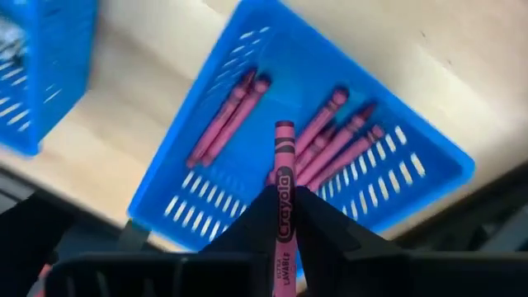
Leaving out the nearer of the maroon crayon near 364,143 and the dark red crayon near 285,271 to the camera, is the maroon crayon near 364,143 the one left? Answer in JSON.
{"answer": "yes"}
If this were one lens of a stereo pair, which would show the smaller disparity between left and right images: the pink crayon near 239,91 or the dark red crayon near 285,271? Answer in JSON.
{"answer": "the pink crayon"}
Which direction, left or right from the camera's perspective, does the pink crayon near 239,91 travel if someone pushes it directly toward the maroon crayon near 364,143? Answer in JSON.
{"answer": "right"}
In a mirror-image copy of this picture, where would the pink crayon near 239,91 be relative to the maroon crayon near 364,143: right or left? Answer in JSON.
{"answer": "right"}
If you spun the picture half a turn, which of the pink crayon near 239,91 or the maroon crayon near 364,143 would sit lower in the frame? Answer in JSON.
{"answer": "the pink crayon"}
